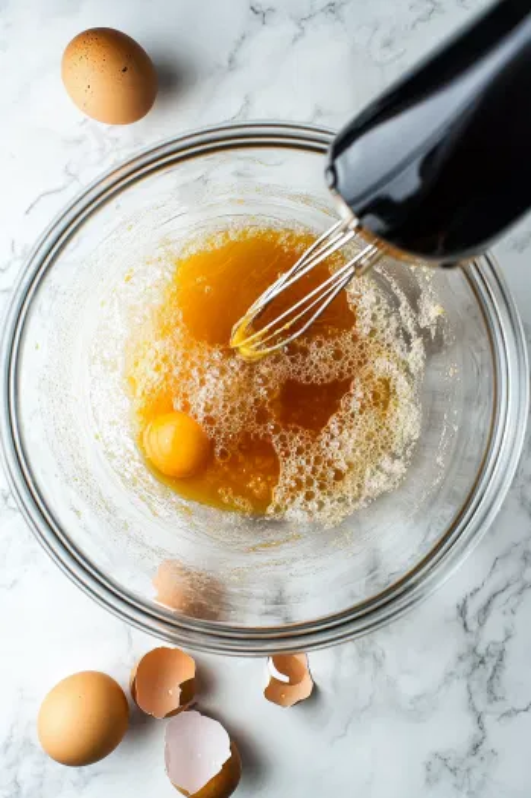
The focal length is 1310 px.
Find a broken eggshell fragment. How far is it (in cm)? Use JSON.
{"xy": [163, 681], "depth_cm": 68.8}
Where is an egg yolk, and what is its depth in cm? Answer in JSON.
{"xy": [177, 444], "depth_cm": 66.1}
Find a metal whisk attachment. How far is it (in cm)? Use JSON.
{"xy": [309, 303], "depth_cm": 66.5}
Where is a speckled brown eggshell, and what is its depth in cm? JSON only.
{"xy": [108, 76], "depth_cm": 65.4}
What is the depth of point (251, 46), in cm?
69.4
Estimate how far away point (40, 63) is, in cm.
69.4
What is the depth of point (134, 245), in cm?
66.7
